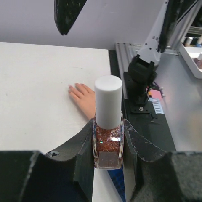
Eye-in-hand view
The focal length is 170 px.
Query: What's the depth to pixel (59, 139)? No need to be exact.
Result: ~46 centimetres.
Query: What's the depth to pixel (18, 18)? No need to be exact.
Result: ~69 centimetres.
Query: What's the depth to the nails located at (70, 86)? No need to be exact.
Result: ~56 centimetres.
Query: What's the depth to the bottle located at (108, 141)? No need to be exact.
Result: ~11 centimetres.
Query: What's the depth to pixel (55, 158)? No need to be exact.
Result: ~7 centimetres.
